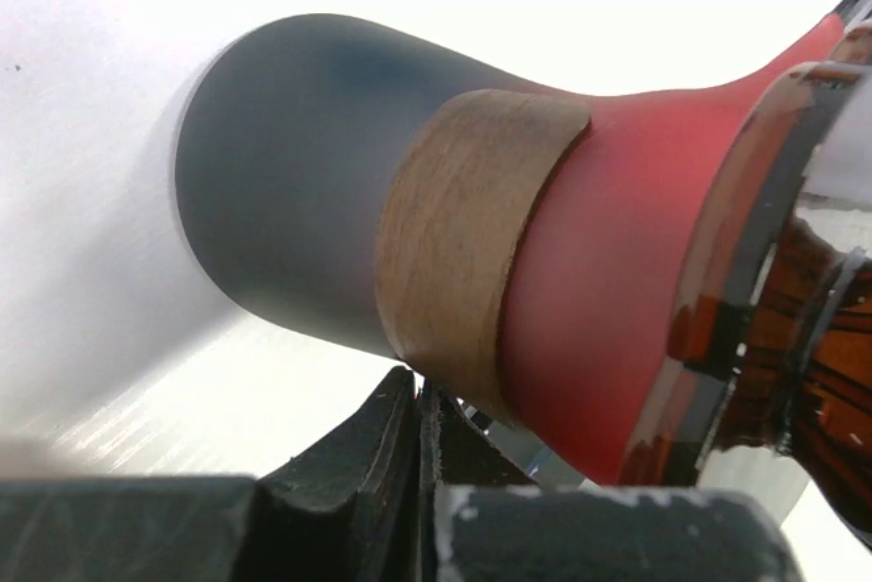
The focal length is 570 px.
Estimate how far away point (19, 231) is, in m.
0.13
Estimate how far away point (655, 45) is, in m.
0.28
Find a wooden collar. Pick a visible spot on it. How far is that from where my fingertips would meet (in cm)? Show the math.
Where the fingertips would meet: pixel (422, 378), depth: about 14.9 cm
Wooden collar: pixel (453, 241), depth: about 10.0 cm
Forward = object depth - fingertip depth = 10.0 - 14.9 = -4.9 cm
Right of the fingertips: about 0.7 cm
Down from the fingertips: about -2.9 cm
Distance = sqrt(forward^2 + right^2 + down^2) = sqrt((-4.9)^2 + 0.7^2 + (-2.9)^2) = 5.7 cm
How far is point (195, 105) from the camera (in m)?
0.14
